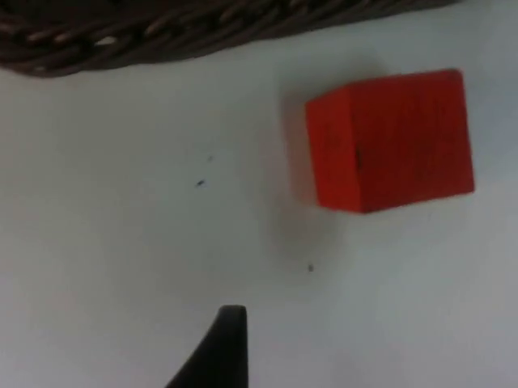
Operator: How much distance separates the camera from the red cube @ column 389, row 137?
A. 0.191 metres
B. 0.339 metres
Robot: A. 0.191 metres
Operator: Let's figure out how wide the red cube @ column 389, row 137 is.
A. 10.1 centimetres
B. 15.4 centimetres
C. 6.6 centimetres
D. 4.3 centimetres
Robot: C. 6.6 centimetres
